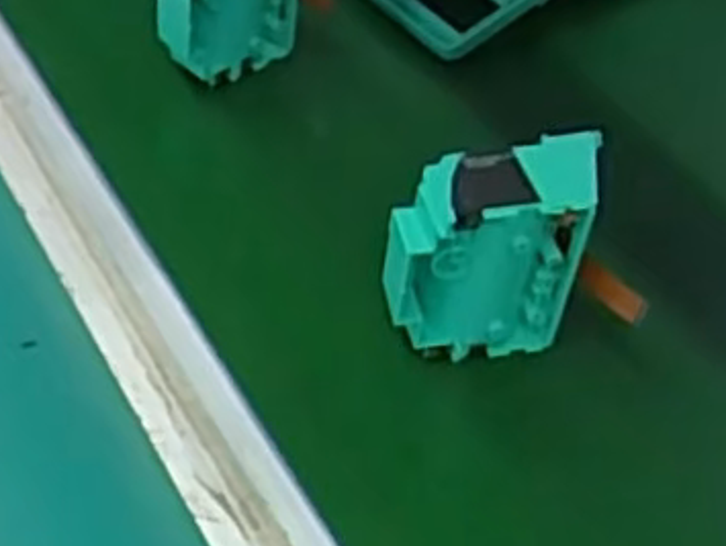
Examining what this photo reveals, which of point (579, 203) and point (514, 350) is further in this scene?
point (514, 350)

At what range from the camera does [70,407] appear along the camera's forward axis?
0.436 metres

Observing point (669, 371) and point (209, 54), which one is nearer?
point (669, 371)

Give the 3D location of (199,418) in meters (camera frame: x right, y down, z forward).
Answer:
(-0.056, 0.050, 0.435)

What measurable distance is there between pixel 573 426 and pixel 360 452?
8.3 cm

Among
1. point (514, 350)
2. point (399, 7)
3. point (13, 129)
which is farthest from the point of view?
point (399, 7)

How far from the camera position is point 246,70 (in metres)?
0.582

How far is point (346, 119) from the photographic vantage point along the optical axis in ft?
1.866

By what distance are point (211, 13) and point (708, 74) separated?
0.248 meters

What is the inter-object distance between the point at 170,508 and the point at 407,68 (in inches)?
10.64

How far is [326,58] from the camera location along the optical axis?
59.1 centimetres

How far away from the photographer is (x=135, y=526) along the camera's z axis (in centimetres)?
40.3

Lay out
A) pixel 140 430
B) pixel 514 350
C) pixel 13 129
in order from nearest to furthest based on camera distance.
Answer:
pixel 140 430 → pixel 514 350 → pixel 13 129

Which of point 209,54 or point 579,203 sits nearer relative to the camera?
point 579,203

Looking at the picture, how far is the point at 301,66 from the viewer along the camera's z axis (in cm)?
58.8

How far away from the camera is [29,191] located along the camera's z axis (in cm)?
50.6

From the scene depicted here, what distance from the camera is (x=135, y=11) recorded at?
0.594 m

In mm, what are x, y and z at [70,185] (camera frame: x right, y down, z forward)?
(-119, -36, 511)

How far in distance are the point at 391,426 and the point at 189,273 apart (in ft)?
0.356

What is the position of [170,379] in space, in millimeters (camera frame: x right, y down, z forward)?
(-68, 38, 445)

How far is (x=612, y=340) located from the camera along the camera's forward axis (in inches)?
19.46

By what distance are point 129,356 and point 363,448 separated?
0.294 ft

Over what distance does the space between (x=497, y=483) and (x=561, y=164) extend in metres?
0.113
